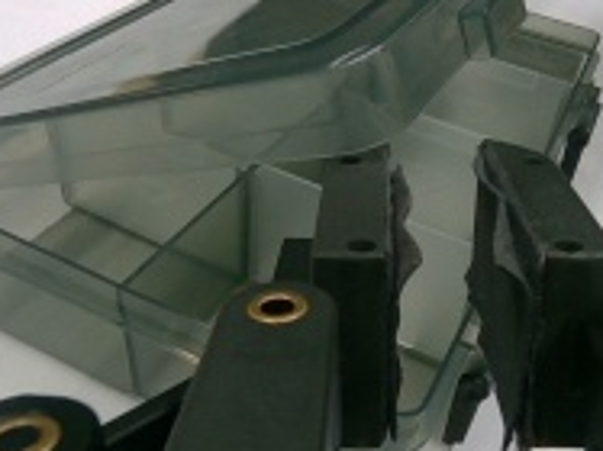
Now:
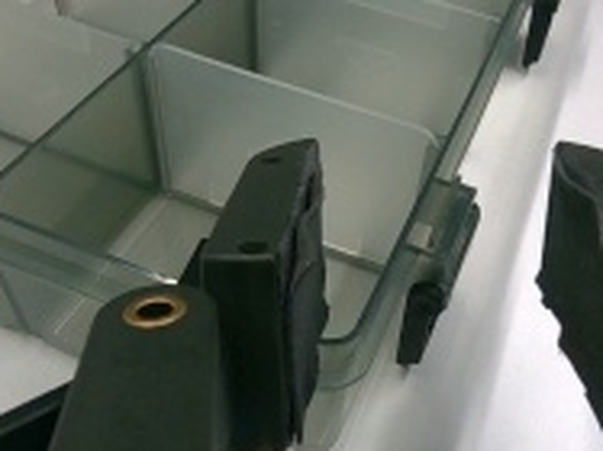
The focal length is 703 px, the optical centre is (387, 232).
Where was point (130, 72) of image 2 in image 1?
[239, 187]
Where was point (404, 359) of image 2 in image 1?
[449, 437]
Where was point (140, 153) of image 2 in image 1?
[235, 251]
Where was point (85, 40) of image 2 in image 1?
[203, 158]
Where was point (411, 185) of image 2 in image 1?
[462, 291]
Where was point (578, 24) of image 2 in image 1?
out of view
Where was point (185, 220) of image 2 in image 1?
hidden
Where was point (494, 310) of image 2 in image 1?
hidden
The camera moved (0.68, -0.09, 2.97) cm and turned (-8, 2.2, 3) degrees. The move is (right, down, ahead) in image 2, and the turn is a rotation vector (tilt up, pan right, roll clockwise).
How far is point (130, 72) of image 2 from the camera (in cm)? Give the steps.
Match in image 1: (239, 187)
Lens distortion: small
Without the rotation = (239, 187) rotated by (8, -2.2, -3) degrees = (203, 95)
Parallax in x = 203 − 130 = 73 px
Pixels from centre = 203 − 387 = -184 px
Depth = (focal length × move right − pixels from centre × move ahead) ÷ parallax = (703 × 0.68 − (-184) × 2.97) ÷ 73 = (478.04 − (-546.48)) ÷ 73 = 1024.52 ÷ 73 = 14.0 cm
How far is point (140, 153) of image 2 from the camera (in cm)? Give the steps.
Match in image 1: (235, 251)
Lens distortion: small
Without the rotation = (235, 251) rotated by (8, -2.2, -3) degrees = (204, 161)
Parallax in x = 204 − 140 = 64 px
Pixels from centre = 204 − 387 = -183 px
Depth = (focal length × move right − pixels from centre × move ahead) ÷ parallax = (703 × 0.68 − (-183) × 2.97) ÷ 64 = (478.04 − (-543.51)) ÷ 64 = 1021.55 ÷ 64 = 16.0 cm
